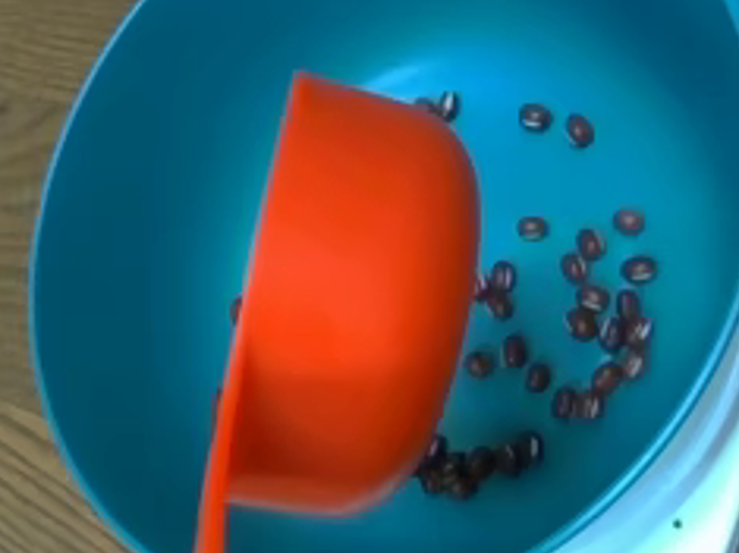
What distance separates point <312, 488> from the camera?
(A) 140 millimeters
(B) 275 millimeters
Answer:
(A)
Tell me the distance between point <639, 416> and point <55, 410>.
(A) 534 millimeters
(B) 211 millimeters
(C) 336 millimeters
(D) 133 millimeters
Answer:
(D)
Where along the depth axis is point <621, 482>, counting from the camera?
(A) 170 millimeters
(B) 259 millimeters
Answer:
(A)
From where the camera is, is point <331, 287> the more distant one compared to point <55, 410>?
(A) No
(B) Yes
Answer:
(A)
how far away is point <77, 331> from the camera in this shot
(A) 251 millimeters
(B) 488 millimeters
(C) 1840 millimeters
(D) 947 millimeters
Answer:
(A)
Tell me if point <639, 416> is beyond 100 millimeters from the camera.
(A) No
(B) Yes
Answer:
(B)
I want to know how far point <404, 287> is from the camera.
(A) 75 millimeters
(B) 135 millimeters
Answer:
(B)
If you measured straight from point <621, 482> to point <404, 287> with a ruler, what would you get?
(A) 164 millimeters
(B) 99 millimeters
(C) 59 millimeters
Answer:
(C)
